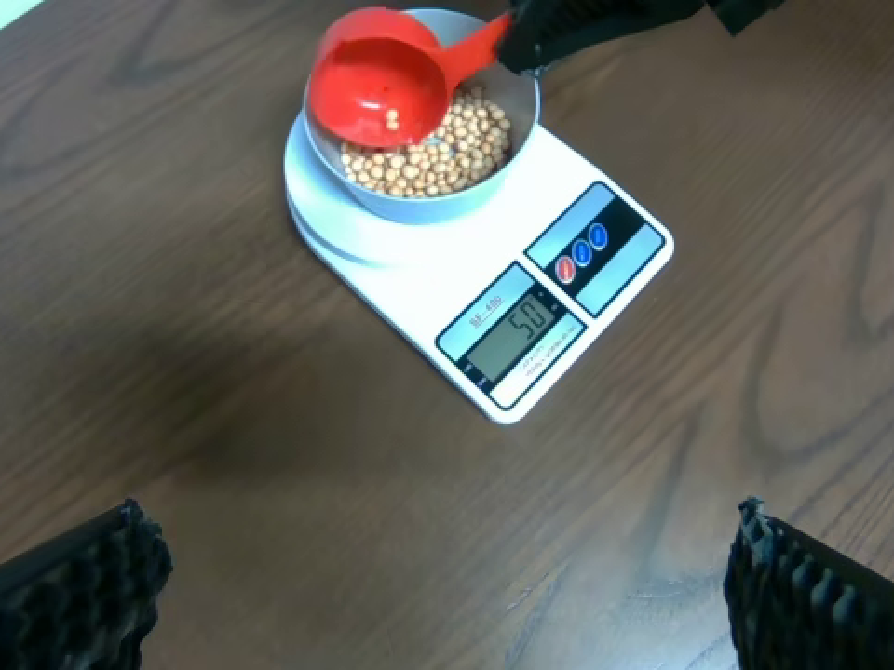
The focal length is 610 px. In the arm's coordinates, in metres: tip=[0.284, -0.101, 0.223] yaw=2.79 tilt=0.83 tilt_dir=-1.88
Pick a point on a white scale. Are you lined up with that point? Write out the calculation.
White scale: at (459, 278)
Spot straight below the gripper: (461, 563)
Error right in the picture ≈ -0.003 m
Error up in the picture ≈ 0.149 m
Picture right, in the arm's axes = (cos(yaw), sin(yaw)) = (cos(2.79), sin(2.79)) = (-0.939, 0.344)
Picture up, in the arm's axes = (-sin(yaw), cos(yaw)) = (-0.344, -0.939)
Move = error right × picture right + error up × picture up = -0.003 × (-0.939, 0.344) + 0.149 × (-0.344, -0.939) = (-0.048, -0.141) m
Goal = tip + move = (0.284, -0.101) + (-0.048, -0.141) = (0.236, -0.242) m
Length of the move = √((-0.048)² + (-0.141)²) = 0.149 m
Lined up (within 0.02 m)? 0.149 ≥ 0.02, so no
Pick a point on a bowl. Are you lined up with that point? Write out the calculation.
Bowl: at (513, 90)
Spot straight below the gripper: (461, 563)
Error right in the picture ≈ 0.027 m
Error up in the picture ≈ 0.243 m
Picture right, in the arm's axes = (cos(yaw), sin(yaw)) = (cos(2.79), sin(2.79)) = (-0.939, 0.344)
Picture up, in the arm's axes = (-sin(yaw), cos(yaw)) = (-0.344, -0.939)
Move = error right × picture right + error up × picture up = 0.027 × (-0.939, 0.344) + 0.243 × (-0.344, -0.939) = (-0.109, -0.219) m
Goal = tip + move = (0.284, -0.101) + (-0.109, -0.219) = (0.175, -0.320) m
Length of the move = √((-0.109)² + (-0.219)²) = 0.245 m
Lined up (within 0.02 m)? 0.245 ≥ 0.02, so no
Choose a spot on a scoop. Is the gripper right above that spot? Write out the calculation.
Scoop: at (384, 67)
Spot straight below the gripper: (461, 563)
Error right in the picture ≈ -0.035 m
Error up in the picture ≈ 0.213 m
Picture right, in the arm's axes = (cos(yaw), sin(yaw)) = (cos(2.79), sin(2.79)) = (-0.939, 0.344)
Picture up, in the arm's axes = (-sin(yaw), cos(yaw)) = (-0.344, -0.939)
Move = error right × picture right + error up × picture up = -0.035 × (-0.939, 0.344) + 0.213 × (-0.344, -0.939) = (-0.040, -0.212) m
Goal = tip + move = (0.284, -0.101) + (-0.040, -0.212) = (0.244, -0.313) m
Length of the move = √((-0.040)² + (-0.212)²) = 0.216 m
Lined up (within 0.02 m)? 0.216 ≥ 0.02, so no
